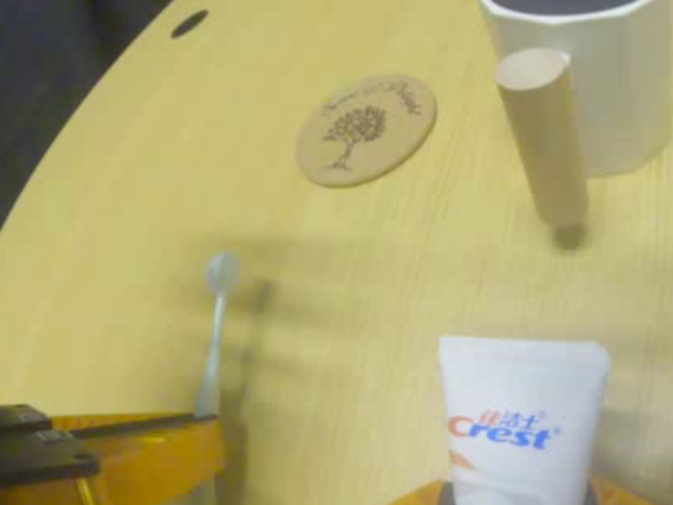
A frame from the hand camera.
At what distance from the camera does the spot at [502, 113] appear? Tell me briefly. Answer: The camera is 27.3 centimetres from the spot at [502, 113].
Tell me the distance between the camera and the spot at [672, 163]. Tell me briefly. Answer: 20.1 centimetres.
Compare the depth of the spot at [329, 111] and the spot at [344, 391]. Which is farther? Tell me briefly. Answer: The spot at [329, 111] sits farther back.
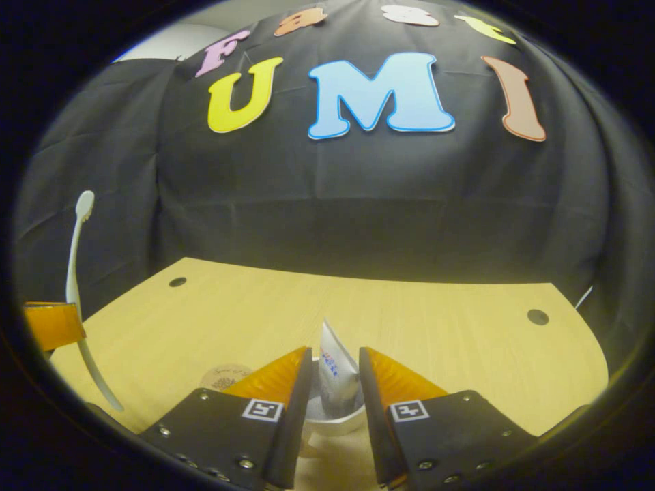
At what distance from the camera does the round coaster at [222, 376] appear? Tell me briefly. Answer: The camera is 22.3 centimetres from the round coaster at [222, 376].
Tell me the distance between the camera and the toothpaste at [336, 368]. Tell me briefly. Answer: 10.5 centimetres.
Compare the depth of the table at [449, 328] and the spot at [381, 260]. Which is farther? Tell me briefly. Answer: The spot at [381, 260] sits farther back.
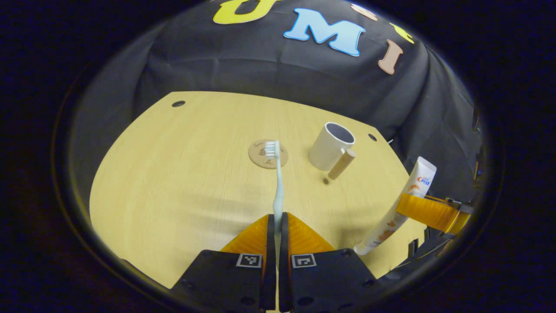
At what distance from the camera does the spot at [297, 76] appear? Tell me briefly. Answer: The camera is 55.1 centimetres from the spot at [297, 76].
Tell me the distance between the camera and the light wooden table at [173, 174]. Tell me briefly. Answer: 21.9 centimetres.
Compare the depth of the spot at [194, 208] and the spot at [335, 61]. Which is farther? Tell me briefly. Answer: The spot at [335, 61] sits farther back.
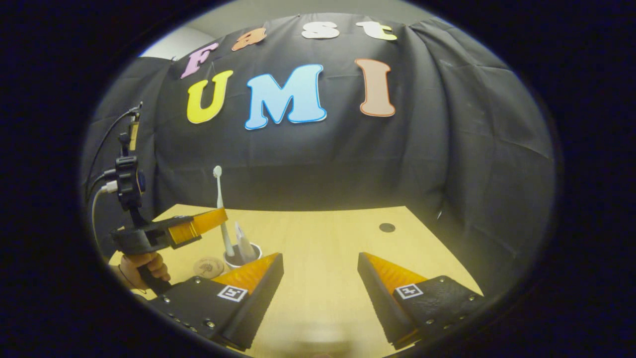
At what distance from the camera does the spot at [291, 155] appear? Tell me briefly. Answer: The camera is 63.0 centimetres from the spot at [291, 155].
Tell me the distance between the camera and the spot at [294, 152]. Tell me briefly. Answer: 62.5 centimetres.
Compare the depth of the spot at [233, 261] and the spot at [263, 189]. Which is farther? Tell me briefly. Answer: The spot at [263, 189] sits farther back.
